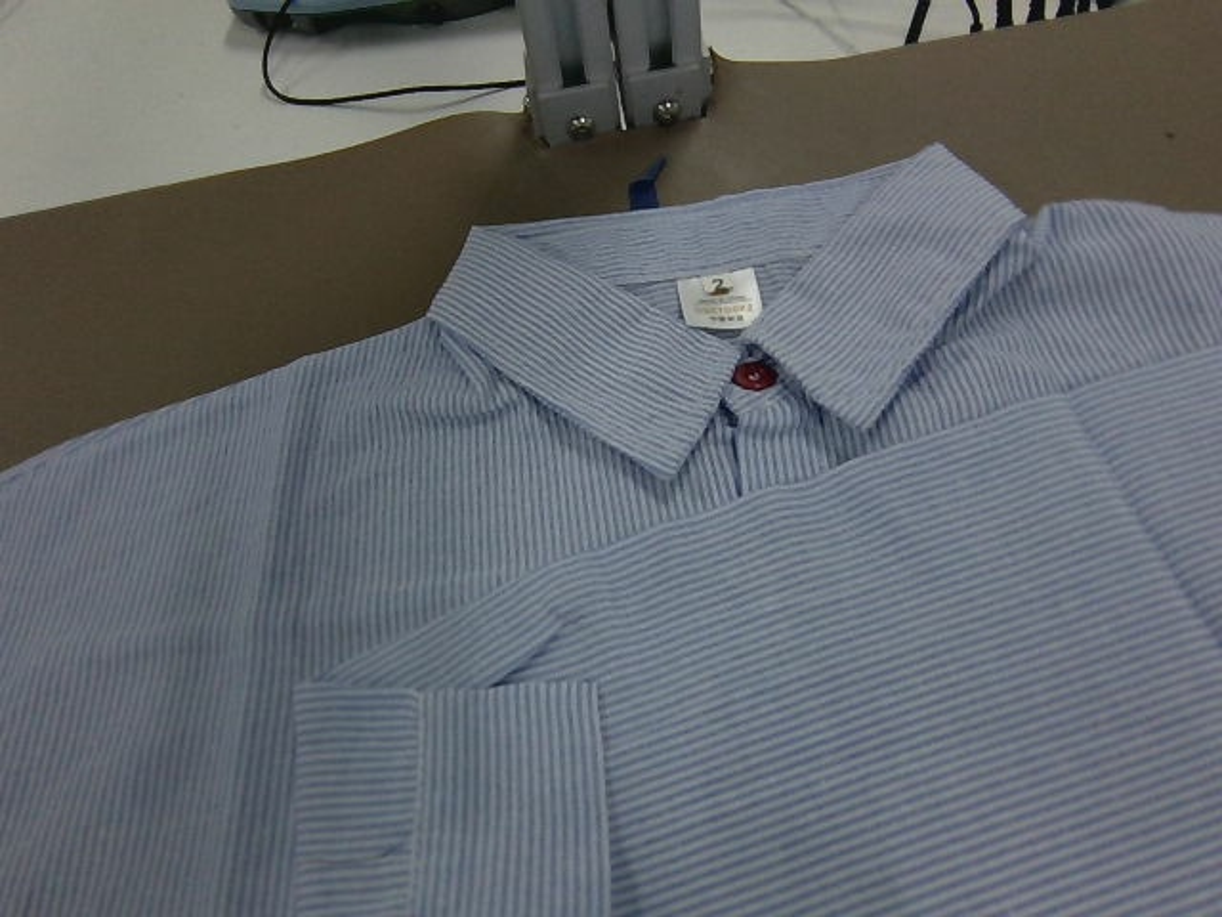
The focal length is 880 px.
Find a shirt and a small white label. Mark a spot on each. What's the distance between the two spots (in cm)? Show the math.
Shirt: at (210, 549), depth: about 25.9 cm
Small white label: at (718, 300), depth: about 28.6 cm
Gap across the image: about 17.1 cm
Depth gap = 28.6 - 25.9 = 2.7 cm
Distance = sqrt(gap across the image^2 + depth gap^2) = sqrt(17.1^2 + 2.7^2) = 17.3 cm
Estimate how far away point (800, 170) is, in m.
0.319
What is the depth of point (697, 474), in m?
0.252
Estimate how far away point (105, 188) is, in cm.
55.1
